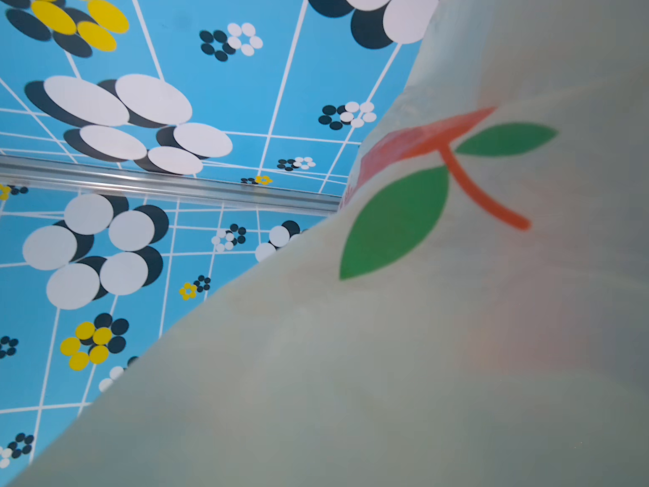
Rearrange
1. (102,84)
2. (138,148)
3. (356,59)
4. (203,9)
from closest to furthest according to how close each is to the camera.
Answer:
(203,9)
(356,59)
(102,84)
(138,148)

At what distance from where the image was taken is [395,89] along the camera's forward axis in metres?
0.364

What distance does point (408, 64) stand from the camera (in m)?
0.327

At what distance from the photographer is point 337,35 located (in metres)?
0.297

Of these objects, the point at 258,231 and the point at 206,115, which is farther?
the point at 258,231

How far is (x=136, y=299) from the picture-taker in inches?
21.33

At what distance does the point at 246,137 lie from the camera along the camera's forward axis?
46.2cm

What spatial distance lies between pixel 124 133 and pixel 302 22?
34.2 centimetres

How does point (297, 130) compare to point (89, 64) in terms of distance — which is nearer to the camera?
point (89, 64)

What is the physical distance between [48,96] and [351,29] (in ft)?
1.339

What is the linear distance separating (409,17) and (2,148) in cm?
67.1

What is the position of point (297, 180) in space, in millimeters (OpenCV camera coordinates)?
(-55, -126, 599)

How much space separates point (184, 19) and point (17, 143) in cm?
42.4

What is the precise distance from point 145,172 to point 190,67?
30.5cm

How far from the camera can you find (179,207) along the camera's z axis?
1.955 ft

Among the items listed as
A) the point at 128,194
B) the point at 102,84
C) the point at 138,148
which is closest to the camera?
the point at 102,84

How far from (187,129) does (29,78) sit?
17.8 cm

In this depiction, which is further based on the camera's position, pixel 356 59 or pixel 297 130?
pixel 297 130

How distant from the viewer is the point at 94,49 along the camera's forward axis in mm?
314

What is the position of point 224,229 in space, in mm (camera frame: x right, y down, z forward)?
(-215, -29, 614)

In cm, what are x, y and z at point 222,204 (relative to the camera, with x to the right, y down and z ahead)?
(-22.3, -8.2, 62.3)

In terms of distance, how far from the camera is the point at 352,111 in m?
0.404

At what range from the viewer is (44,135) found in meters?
0.456
